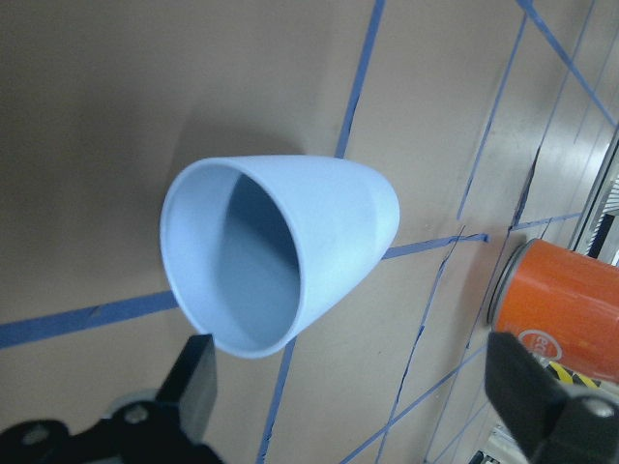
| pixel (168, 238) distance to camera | 191 millimeters |
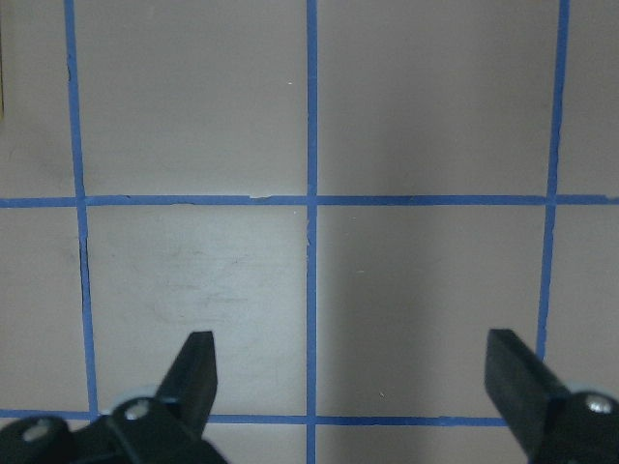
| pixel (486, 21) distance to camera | 429 millimeters |
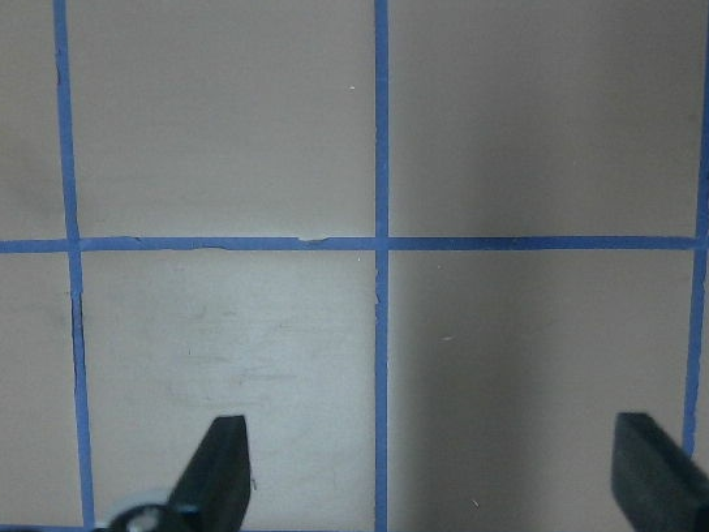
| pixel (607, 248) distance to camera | 446 millimeters |
